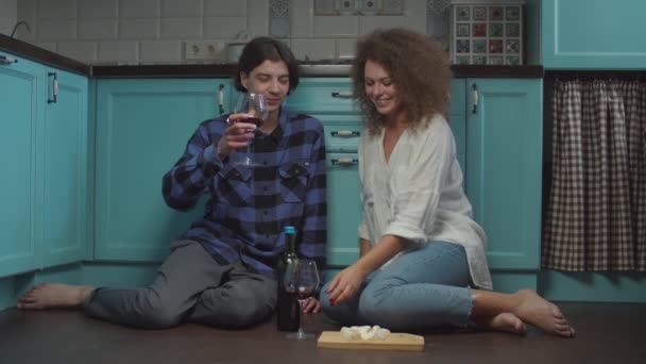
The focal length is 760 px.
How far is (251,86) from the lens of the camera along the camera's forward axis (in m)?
2.59

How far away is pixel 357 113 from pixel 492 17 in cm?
96

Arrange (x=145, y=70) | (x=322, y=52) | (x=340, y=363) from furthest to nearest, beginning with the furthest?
1. (x=322, y=52)
2. (x=145, y=70)
3. (x=340, y=363)

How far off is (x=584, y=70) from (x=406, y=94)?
1.06 metres

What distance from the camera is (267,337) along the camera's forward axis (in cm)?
221

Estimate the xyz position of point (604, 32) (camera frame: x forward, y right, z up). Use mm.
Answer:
(3023, 1116, 593)

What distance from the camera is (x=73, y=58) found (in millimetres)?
3750

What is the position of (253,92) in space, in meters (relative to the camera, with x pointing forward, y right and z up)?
(2.58, -0.24, 0.30)

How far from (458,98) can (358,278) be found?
112 cm

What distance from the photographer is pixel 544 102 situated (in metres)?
3.21

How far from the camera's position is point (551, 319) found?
7.13ft

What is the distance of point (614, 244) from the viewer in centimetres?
301

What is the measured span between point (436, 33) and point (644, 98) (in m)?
0.98

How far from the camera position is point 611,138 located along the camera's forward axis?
3.00 m

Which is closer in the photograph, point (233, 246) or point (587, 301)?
point (233, 246)

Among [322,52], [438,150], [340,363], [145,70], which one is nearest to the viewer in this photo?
[340,363]

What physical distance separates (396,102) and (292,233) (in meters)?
0.57

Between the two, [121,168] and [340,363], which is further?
[121,168]

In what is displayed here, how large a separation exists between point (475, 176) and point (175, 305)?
4.19 feet

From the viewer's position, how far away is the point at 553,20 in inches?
119

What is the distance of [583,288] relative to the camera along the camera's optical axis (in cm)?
307

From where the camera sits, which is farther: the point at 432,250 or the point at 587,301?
the point at 587,301

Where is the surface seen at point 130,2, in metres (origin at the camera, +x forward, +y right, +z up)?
(3.70, -0.94, 0.87)
